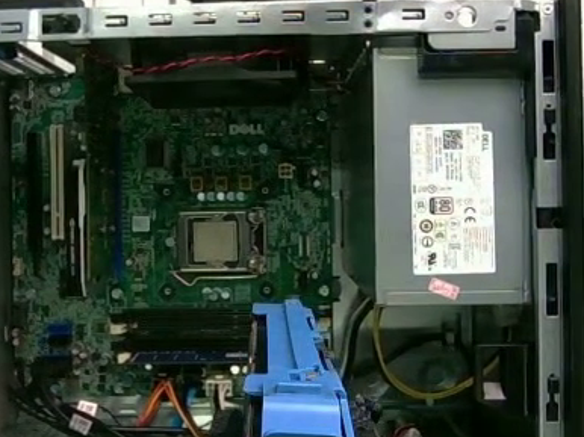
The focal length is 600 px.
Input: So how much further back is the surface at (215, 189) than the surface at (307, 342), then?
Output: approx. 244 millimeters
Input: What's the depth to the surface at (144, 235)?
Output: approx. 448 millimeters
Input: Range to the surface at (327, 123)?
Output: approx. 451 millimeters
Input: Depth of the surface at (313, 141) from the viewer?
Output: approx. 451 millimeters
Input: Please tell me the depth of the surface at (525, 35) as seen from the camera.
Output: approx. 302 millimeters
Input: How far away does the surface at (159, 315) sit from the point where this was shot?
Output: approx. 445 millimeters
